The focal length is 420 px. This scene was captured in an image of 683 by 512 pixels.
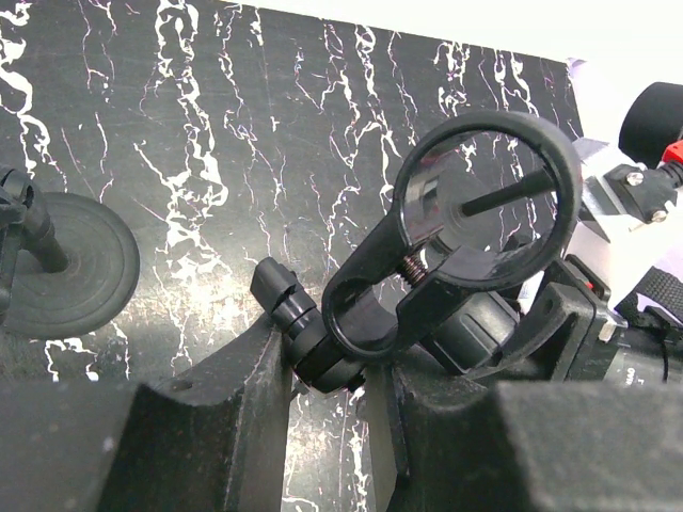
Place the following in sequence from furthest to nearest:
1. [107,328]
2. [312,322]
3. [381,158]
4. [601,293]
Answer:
[381,158] → [107,328] → [601,293] → [312,322]

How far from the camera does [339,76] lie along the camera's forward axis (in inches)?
18.56

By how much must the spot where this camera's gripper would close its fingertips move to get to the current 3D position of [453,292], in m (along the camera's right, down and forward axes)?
(0.025, -0.012, -0.068)

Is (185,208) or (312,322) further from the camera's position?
(185,208)

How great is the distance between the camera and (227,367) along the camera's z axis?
8.5cm

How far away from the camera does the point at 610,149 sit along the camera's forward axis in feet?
0.60

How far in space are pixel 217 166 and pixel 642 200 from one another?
1.091ft

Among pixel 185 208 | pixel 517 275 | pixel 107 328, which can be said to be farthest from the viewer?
pixel 185 208

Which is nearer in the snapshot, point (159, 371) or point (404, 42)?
point (159, 371)

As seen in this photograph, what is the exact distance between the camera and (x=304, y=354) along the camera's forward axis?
0.365 feet

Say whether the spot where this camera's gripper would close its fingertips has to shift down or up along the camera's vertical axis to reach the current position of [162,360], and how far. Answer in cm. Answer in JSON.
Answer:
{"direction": "down", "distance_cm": 6.6}

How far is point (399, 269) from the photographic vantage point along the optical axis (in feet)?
0.31

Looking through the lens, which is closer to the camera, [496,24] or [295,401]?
[295,401]

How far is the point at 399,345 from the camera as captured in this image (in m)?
0.09

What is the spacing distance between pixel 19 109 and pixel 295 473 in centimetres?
38.8

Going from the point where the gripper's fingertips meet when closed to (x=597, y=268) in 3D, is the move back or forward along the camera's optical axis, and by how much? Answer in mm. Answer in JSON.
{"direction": "forward", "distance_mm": 56}

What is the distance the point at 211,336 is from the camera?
36.9 centimetres

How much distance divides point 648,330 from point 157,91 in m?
0.41

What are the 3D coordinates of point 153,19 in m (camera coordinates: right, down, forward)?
(-0.171, -0.227, 0.391)

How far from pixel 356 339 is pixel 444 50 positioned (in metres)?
0.55

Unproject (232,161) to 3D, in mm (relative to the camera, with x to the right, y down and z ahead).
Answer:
(-98, -94, 402)

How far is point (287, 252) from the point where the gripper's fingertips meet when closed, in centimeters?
26.7

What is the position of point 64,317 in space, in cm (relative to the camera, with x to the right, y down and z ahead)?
(-20.3, 4.4, 31.1)

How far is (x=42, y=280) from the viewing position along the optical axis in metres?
0.31

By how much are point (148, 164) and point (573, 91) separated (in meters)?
0.65

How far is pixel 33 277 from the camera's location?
0.30 m

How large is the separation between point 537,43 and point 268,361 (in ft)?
2.27
